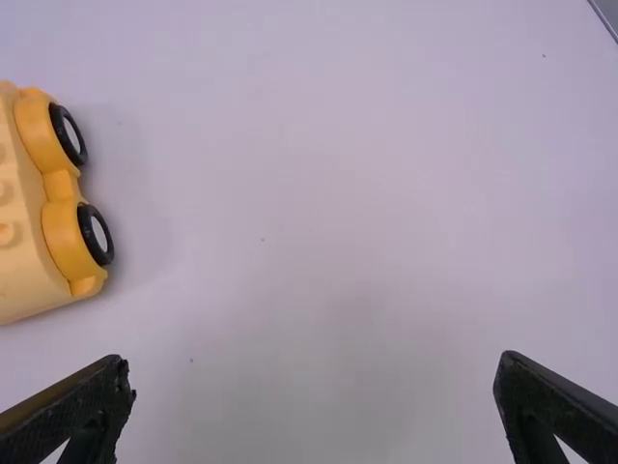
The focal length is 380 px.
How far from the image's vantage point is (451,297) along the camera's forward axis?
19.2 cm

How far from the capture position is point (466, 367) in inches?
7.25

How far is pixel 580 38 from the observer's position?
25.0 cm

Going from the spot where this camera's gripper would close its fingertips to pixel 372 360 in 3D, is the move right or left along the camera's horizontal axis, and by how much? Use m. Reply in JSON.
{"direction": "right", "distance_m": 0.028}

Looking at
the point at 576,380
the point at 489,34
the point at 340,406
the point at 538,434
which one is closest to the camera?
the point at 538,434

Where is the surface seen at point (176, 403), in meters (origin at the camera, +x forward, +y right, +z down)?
(0.160, -0.057, 0.071)

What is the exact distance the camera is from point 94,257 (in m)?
0.145

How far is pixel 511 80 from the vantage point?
0.232m

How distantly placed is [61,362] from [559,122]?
29.4 centimetres

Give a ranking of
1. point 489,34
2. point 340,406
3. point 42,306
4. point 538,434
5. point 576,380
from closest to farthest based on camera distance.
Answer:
point 538,434 → point 42,306 → point 340,406 → point 576,380 → point 489,34

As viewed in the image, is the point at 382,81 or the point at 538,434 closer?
the point at 538,434

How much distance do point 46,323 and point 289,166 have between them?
0.129m

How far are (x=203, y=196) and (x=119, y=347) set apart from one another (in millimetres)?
76

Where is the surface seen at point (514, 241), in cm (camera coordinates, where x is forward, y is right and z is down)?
(20.5, 11.1, 0.3)

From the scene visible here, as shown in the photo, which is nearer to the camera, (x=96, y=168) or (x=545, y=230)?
(x=96, y=168)

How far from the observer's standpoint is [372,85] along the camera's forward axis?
213 mm

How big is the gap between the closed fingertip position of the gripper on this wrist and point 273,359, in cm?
8.0

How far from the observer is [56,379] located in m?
0.155

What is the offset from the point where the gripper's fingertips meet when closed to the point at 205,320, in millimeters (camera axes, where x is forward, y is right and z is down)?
(75, -48, 3)

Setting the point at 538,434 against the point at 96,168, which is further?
the point at 96,168

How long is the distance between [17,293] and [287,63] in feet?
0.540

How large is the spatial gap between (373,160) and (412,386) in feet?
0.376

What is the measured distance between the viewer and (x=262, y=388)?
0.548ft

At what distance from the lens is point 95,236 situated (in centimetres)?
14.5

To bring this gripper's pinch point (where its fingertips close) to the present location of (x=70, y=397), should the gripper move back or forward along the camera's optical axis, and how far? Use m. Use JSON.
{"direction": "back", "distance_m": 0.022}

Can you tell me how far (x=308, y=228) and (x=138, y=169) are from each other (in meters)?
0.086

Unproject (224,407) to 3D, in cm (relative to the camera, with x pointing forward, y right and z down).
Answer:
(16.3, -3.7, 7.4)
